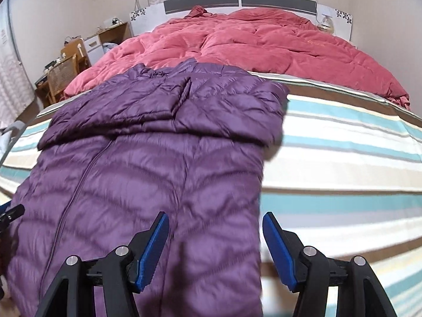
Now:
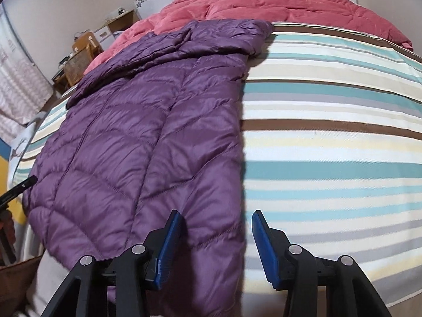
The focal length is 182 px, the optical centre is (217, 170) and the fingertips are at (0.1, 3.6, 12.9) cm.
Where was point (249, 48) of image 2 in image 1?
[269, 138]
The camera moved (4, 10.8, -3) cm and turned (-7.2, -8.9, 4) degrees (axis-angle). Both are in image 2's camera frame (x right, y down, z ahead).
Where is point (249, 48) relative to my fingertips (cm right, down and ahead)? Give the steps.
Same point in image 1: (269, 138)
Lens distortion: too large to triangulate
Depth ~ 21.4 cm
Right of the camera ~ 4.6 cm
Down from the camera ~ -17.3 cm
From the fingertips = (right, down, depth) - fingertips = (4.6, -17.3, 21.4) - (0.1, 3.6, 12.9) = (4.5, -20.9, 8.5) cm
Would the fingertips close on that exact spot? no
